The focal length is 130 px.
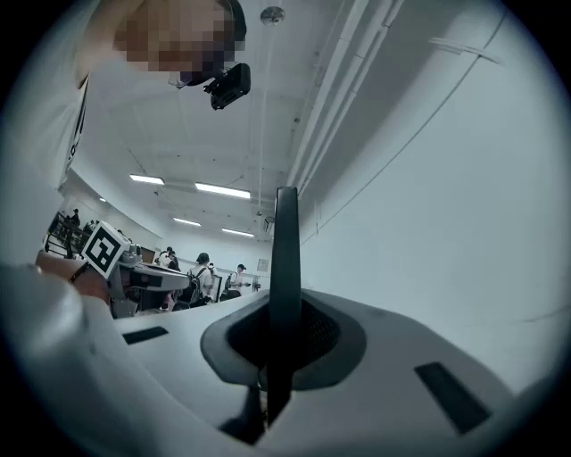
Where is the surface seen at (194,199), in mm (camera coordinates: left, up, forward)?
(3305, 912, 4198)

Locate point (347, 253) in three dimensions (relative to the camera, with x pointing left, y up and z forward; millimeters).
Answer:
(-595, -275, 1250)

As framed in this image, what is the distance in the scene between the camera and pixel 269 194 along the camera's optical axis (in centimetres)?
369.7

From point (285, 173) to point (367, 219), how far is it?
2394 millimetres

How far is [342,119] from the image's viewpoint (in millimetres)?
1056

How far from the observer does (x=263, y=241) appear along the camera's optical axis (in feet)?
19.54

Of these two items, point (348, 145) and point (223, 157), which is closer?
point (348, 145)

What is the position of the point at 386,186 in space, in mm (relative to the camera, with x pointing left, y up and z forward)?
(-742, 291, 851)

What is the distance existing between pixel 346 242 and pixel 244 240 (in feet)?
16.93

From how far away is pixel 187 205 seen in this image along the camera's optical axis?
4.60 metres

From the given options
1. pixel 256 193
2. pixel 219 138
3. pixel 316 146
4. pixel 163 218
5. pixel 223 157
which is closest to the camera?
pixel 316 146

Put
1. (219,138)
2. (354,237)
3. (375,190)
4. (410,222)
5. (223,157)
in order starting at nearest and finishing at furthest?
(410,222)
(375,190)
(354,237)
(219,138)
(223,157)

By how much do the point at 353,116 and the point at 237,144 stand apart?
2274mm

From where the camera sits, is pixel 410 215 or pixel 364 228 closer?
pixel 410 215

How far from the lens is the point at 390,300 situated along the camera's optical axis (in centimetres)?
65.0

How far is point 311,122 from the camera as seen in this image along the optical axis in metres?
1.18

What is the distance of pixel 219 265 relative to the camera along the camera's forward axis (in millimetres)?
5310

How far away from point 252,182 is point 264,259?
3513 millimetres

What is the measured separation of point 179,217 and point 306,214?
19.341 ft

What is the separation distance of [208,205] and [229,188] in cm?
257.9

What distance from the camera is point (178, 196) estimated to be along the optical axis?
163.17 inches

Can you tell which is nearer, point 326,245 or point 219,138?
point 326,245

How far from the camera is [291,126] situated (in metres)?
2.15
